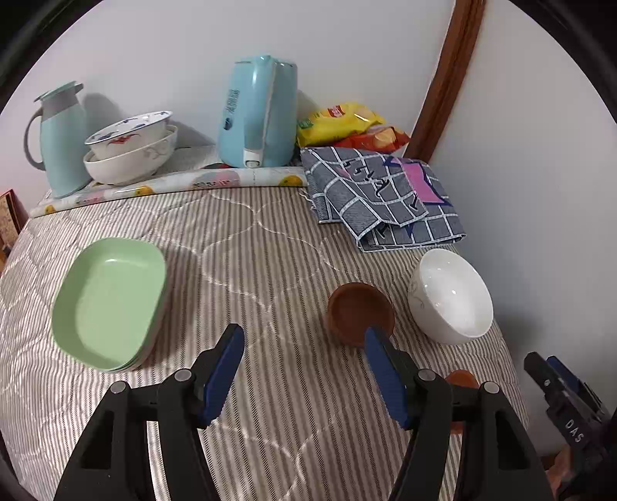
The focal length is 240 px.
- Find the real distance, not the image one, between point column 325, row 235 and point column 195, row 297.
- Estimated: 19.0 centimeters.
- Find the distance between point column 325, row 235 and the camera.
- I'd estimate 32.8 centimeters.
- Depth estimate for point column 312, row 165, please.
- Around 32.9 centimeters.
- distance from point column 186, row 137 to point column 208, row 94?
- About 11.2 centimeters.
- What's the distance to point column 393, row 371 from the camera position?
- Somewhere near 7.6 centimeters.
